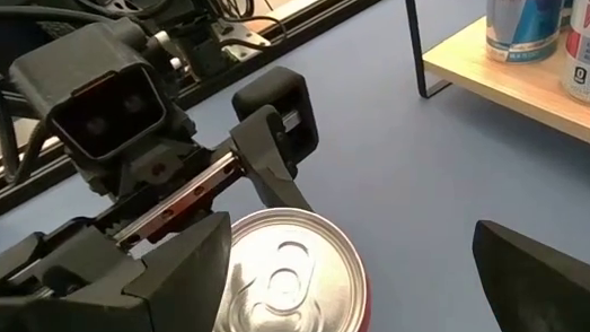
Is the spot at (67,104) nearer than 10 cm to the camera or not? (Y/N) N
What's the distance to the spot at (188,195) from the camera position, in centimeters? 20.4 cm
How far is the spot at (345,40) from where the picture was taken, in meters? 0.506 m
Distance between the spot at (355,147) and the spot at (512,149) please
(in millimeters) 133 mm
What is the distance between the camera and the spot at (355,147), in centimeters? 34.4 cm
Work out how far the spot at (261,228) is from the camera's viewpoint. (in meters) 0.152 m
